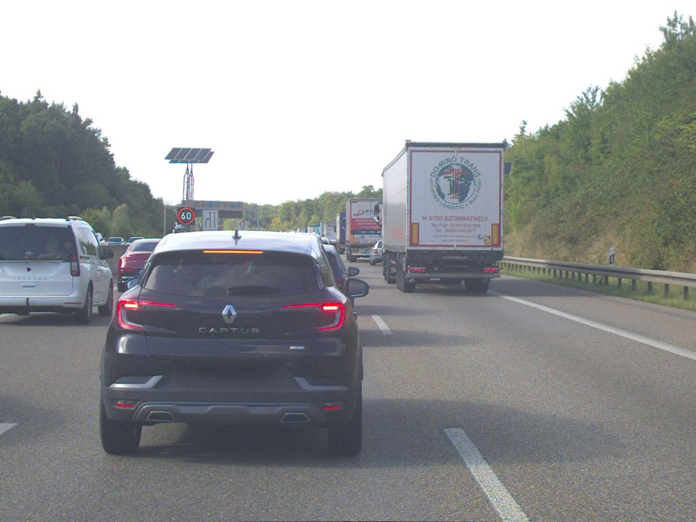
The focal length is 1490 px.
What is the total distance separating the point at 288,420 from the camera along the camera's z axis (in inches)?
374

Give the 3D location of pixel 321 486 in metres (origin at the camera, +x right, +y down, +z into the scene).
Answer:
(-0.16, 1.38, 9.15)

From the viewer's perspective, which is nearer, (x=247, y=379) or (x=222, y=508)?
(x=222, y=508)

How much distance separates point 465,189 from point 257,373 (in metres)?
29.3

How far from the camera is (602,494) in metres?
9.05

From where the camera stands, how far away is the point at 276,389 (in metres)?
9.53

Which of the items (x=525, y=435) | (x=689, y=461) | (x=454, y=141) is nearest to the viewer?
(x=689, y=461)

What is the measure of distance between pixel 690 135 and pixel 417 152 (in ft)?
121

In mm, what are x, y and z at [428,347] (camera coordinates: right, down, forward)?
(1107, 1188, 20588)

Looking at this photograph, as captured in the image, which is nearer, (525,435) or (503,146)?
(525,435)

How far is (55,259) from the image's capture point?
81.1 ft

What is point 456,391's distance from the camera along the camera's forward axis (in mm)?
14977

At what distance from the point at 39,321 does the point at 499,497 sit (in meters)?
18.2

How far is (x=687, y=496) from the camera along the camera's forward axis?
893 cm

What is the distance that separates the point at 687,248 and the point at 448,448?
41.6 metres

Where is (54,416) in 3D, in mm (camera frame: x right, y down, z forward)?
(-2468, 1295, 12529)

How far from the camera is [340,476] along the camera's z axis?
9595 mm

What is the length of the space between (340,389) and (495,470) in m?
1.18

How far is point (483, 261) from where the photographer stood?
4105 centimetres

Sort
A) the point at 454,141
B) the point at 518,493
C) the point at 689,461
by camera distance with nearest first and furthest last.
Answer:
the point at 518,493 → the point at 689,461 → the point at 454,141

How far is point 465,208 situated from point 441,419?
26.2 m

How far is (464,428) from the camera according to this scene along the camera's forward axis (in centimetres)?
1198

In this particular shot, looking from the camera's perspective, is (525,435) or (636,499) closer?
(636,499)
